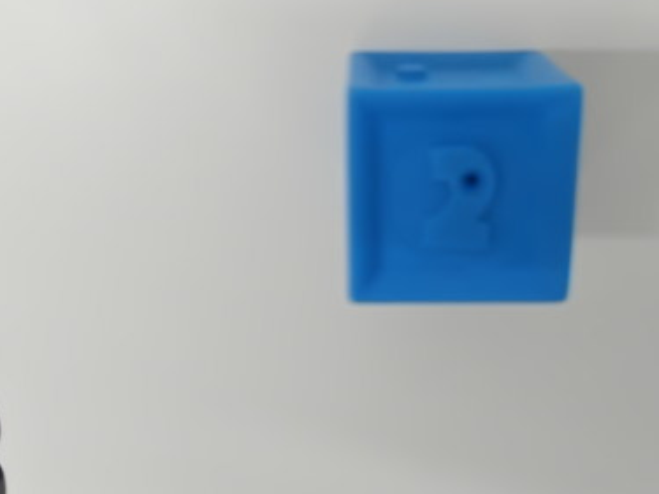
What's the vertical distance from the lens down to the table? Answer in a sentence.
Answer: It's 9.9 inches up.
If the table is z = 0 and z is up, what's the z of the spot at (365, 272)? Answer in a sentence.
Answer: It's 2.1 inches up.
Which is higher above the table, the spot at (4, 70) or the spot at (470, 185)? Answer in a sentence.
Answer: It's the spot at (470, 185).
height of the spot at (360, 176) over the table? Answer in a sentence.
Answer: Its height is 2.0 inches.
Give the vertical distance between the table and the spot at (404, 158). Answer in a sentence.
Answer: It's 2.0 inches up.
